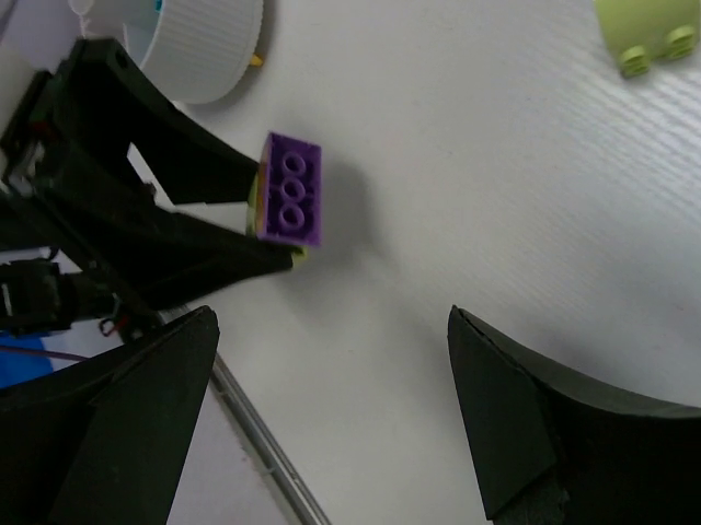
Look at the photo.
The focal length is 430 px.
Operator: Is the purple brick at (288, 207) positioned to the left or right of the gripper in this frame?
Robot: left
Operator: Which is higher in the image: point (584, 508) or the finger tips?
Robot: the finger tips
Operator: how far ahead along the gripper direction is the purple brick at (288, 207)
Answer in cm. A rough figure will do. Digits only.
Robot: 9
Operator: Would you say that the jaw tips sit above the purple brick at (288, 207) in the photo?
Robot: no
